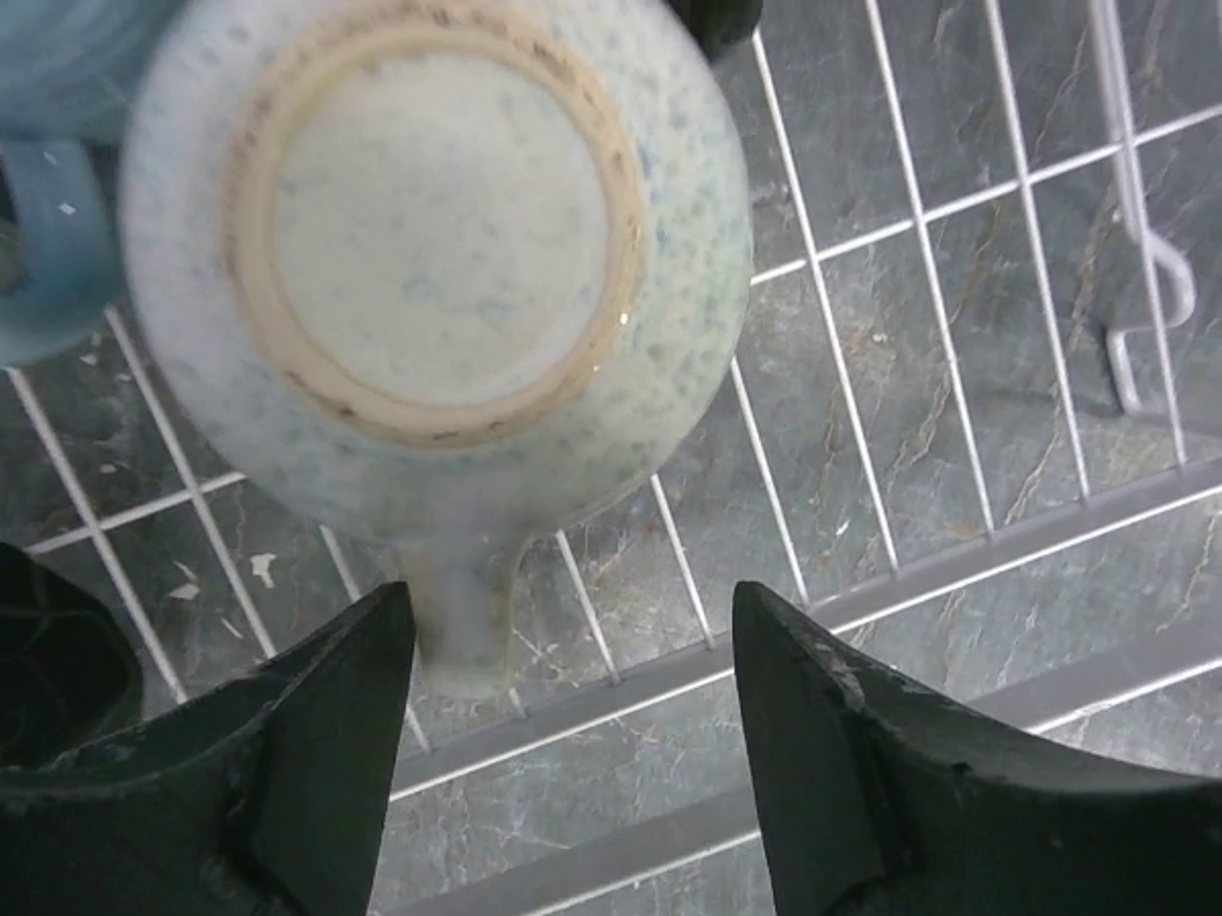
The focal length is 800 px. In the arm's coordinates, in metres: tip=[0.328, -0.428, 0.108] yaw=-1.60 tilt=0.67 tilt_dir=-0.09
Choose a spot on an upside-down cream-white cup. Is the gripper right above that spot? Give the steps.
Upside-down cream-white cup: pixel (437, 225)
Spot straight below the gripper: (556, 487)
Offset right in the image ≈ -0.017 m
Offset up in the image ≈ 0.062 m
Image right, in the arm's axes = (cos(yaw), sin(yaw)) = (cos(-1.60), sin(-1.60)) = (-0.029, -1.000)
Image up, in the arm's axes = (-sin(yaw), cos(yaw)) = (1.000, -0.029)
Move = offset right * image right + offset up * image up = -0.017 * (-0.029, -1.000) + 0.062 * (1.000, -0.029) = (0.062, 0.015) m
Goal = tip + move = (0.328, -0.428) + (0.062, 0.015) = (0.390, -0.413) m
Length of the move = sqrt(0.062^2 + 0.015^2) = 0.064 m
Lined up (within 0.02 m)? 0.064 >= 0.02, so no
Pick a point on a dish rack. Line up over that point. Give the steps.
Dish rack: pixel (937, 572)
Spot straight below the gripper: (556, 487)
Offset right in the image ≈ 0.123 m
Offset up in the image ≈ -0.030 m
Image right, in the arm's axes = (cos(yaw), sin(yaw)) = (cos(-1.60), sin(-1.60)) = (-0.029, -1.000)
Image up, in the arm's axes = (-sin(yaw), cos(yaw)) = (1.000, -0.029)
Move = offset right * image right + offset up * image up = 0.123 * (-0.029, -1.000) + (-0.030) * (1.000, -0.029) = (-0.034, -0.122) m
Goal = tip + move = (0.328, -0.428) + (-0.034, -0.122) = (0.294, -0.550) m
Length of the move = sqrt((-0.034)^2 + (-0.122)^2) = 0.127 m
Lined up to begin with (within 0.02 m)? 0.127 >= 0.02, so no
